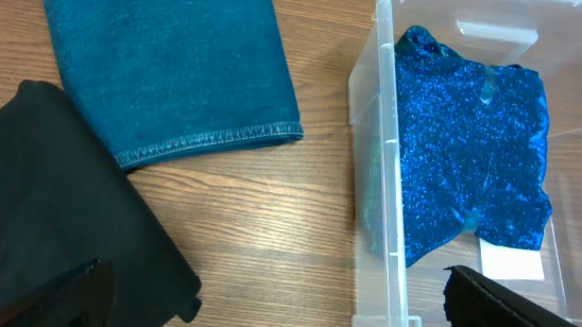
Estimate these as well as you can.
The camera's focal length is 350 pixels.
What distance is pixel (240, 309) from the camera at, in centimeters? 33.5
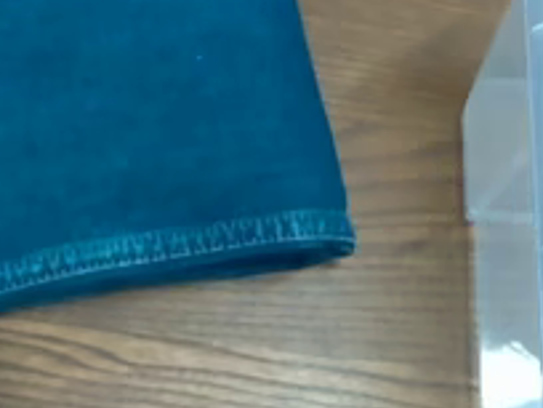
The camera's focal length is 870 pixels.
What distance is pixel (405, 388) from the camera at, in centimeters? 38.4
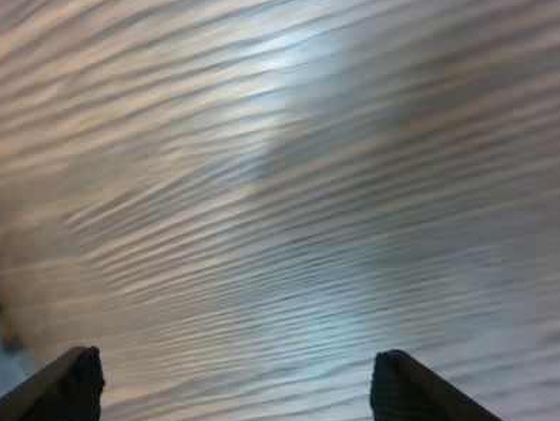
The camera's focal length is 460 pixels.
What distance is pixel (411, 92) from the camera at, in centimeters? 15.2
